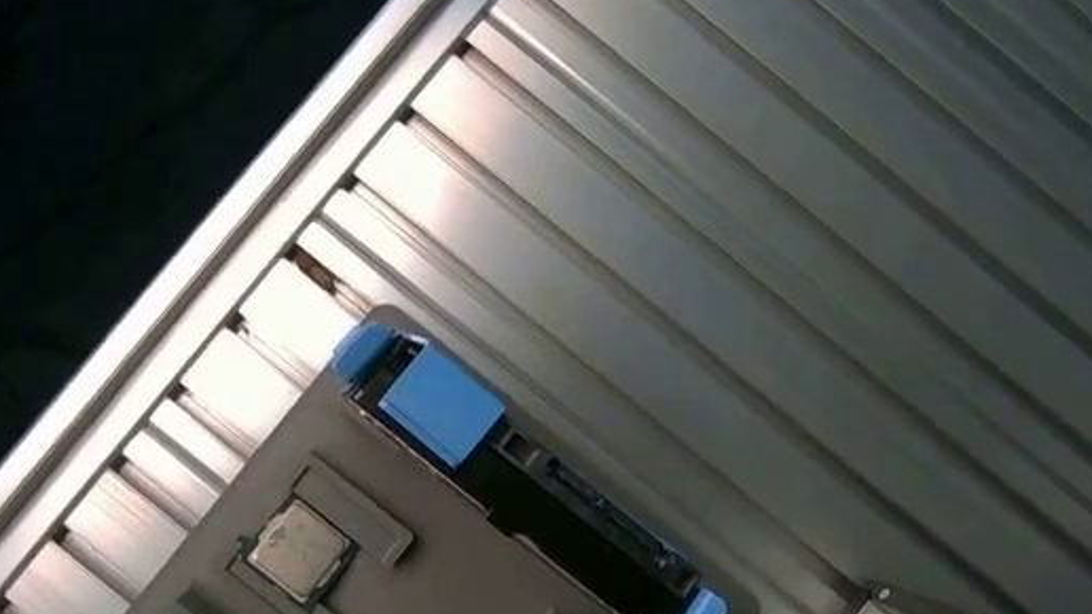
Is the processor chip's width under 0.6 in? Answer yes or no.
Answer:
no
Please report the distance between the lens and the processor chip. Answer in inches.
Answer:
13.7 in
